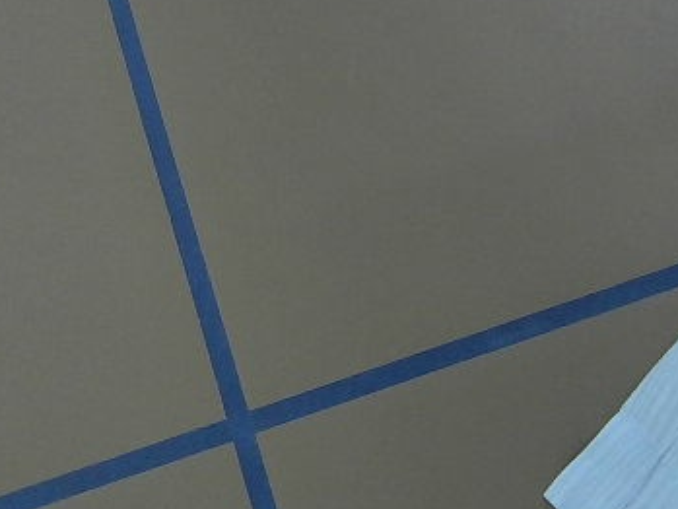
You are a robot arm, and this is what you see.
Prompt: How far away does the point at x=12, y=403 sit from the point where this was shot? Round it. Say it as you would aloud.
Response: forty-one centimetres

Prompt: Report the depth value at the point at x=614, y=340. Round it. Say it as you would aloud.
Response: forty-one centimetres

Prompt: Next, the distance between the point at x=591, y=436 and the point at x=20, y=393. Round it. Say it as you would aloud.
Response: twenty-five centimetres

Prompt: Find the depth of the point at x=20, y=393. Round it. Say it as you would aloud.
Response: forty-one centimetres

